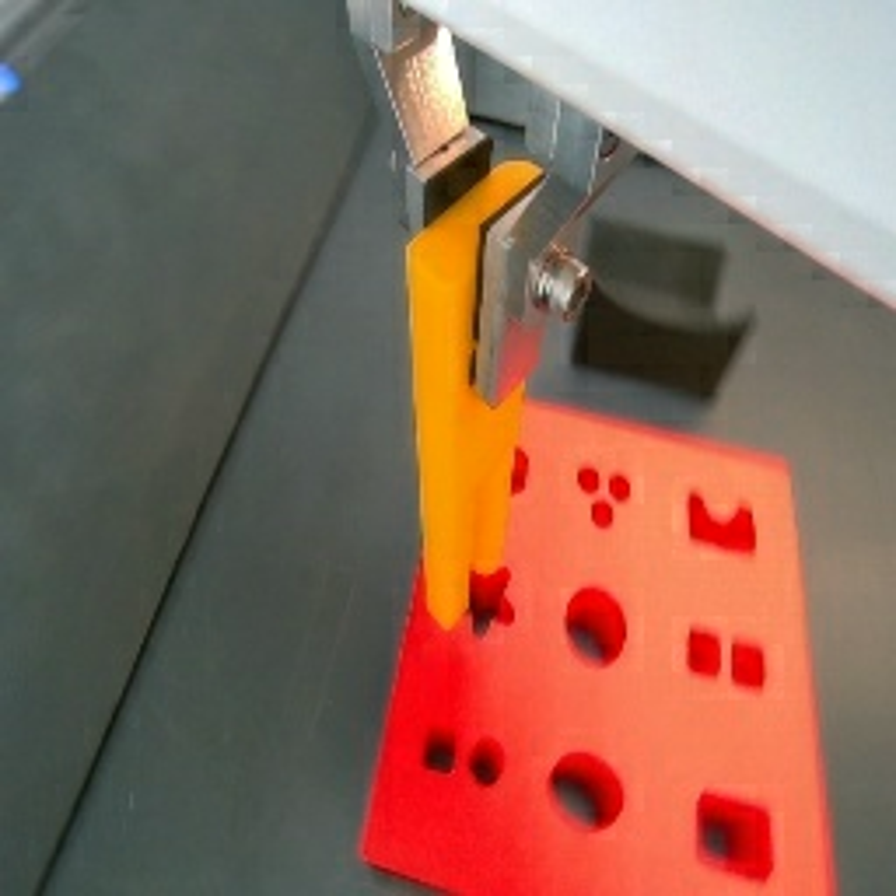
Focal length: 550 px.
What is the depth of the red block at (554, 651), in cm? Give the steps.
Physical size: about 23.0 cm
Edges: (404, 651), (806, 651)
Size in the image = 806 - 404 = 402 px
Depth = focal length * physical size / size in the image = 550 * 23.0 / 402 = 31.5 cm
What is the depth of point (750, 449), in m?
0.424
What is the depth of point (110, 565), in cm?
34.7
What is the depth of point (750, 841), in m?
0.285
